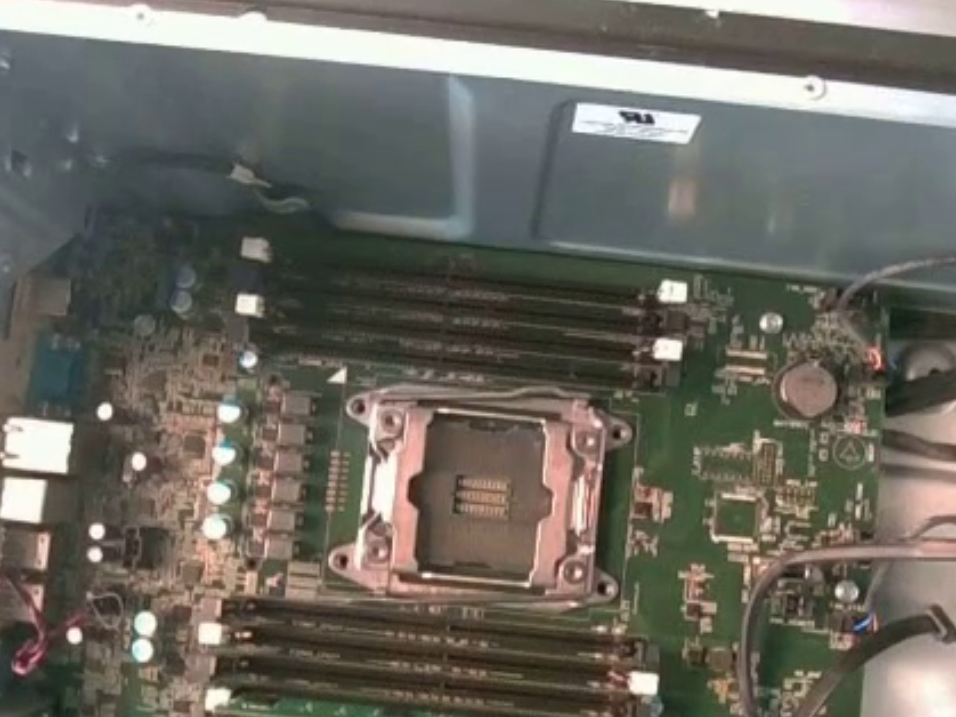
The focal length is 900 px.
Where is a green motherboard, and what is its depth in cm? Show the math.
Location: (432, 510)
Endpoints: (48, 599), (741, 601)
Span in the image = √((741 - 48)² + (601 - 599)²) = 693 px
Physical span ≈ 24.8 cm
Distance = focal length × physical span / span in the image = 900 × 24.8 / 693 = 32.2 cm
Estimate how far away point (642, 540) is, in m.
0.324
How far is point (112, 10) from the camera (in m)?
0.184
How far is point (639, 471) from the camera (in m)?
0.327
